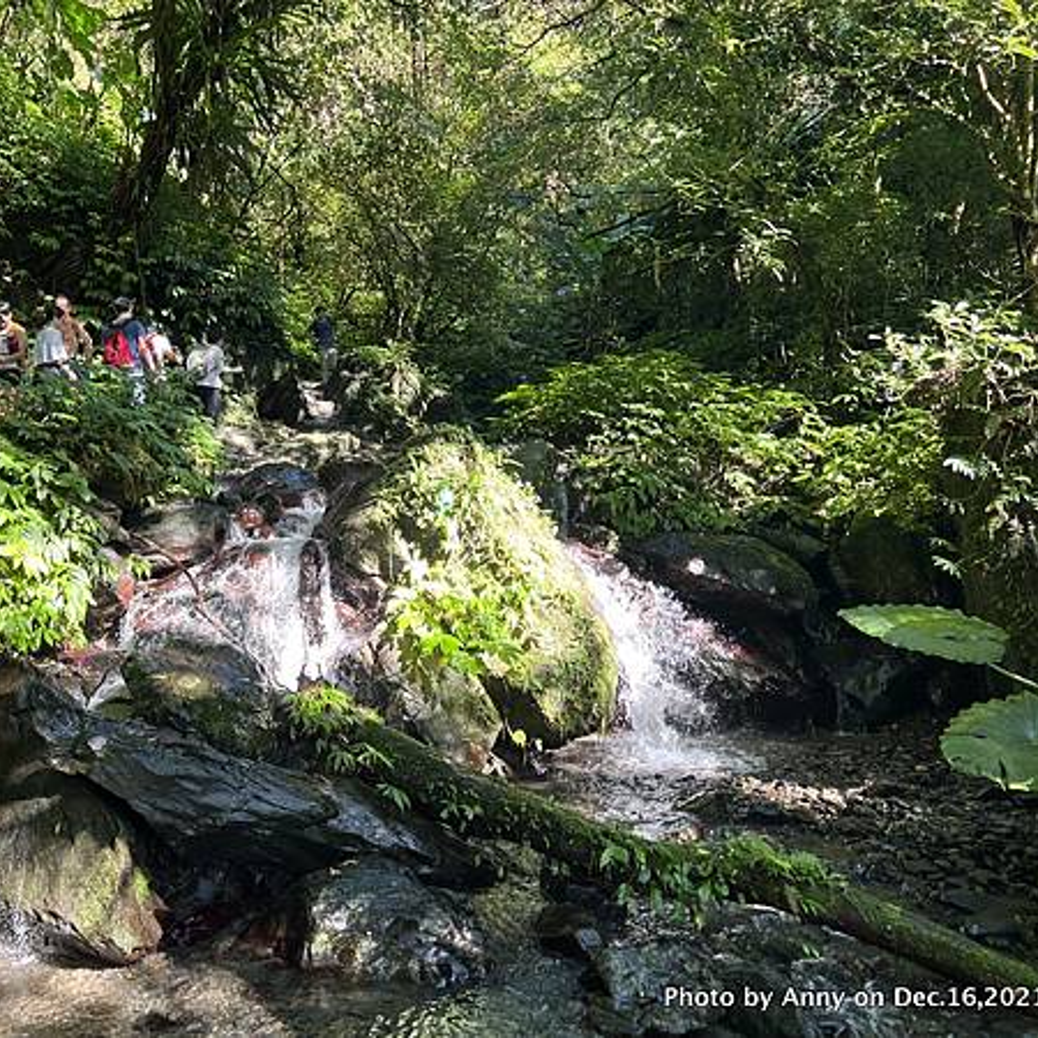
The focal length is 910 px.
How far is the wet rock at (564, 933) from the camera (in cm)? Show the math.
Edge pixels: (534, 933), (602, 933)
Real span ≈ 36.5 cm
Span in pixels = 602 − 534 = 68 px
Distance = focal length × real span / span in pixels = 910 × 36.5 / 68 = 488.5 cm
